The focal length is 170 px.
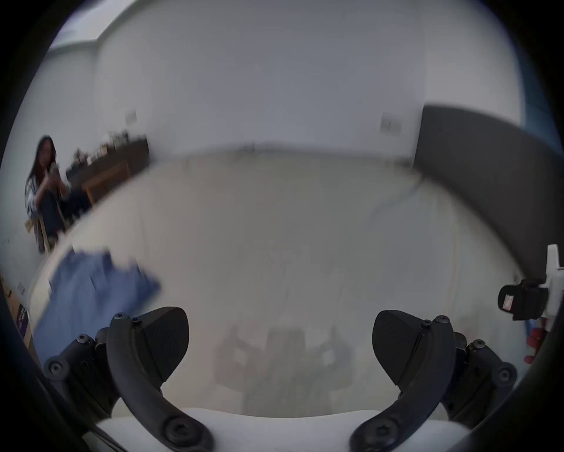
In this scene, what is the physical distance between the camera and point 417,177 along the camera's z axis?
845mm

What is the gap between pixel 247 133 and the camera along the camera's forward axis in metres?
1.04

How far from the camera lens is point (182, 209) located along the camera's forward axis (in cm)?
45.7

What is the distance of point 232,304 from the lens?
23.5 centimetres

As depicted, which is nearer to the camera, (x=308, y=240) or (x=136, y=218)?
(x=308, y=240)

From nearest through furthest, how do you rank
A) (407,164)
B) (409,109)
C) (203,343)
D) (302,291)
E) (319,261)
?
(203,343), (302,291), (319,261), (409,109), (407,164)

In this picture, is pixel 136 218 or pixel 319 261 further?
pixel 136 218

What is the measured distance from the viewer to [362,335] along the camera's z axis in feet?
0.63

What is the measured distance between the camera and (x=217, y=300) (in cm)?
23.8

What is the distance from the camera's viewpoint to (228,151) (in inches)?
43.91

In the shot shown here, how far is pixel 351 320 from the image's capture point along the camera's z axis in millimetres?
212

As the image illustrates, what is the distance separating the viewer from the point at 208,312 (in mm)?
220

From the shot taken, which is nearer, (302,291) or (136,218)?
(302,291)

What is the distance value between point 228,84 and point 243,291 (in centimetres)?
124.8

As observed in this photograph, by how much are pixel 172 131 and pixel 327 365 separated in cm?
159.7

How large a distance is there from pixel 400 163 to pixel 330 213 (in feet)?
3.53

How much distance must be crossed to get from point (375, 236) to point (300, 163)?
23.76 inches

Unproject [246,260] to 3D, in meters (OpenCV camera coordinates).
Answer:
(-0.068, 0.064, 0.308)

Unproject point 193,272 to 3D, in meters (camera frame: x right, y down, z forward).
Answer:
(-0.167, 0.085, 0.278)

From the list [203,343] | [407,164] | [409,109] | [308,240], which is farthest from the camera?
[407,164]

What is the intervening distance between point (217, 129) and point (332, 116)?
2.667 feet

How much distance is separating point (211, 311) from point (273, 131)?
1120 mm

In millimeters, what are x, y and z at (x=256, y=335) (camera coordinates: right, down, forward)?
(-36, 150, 198)
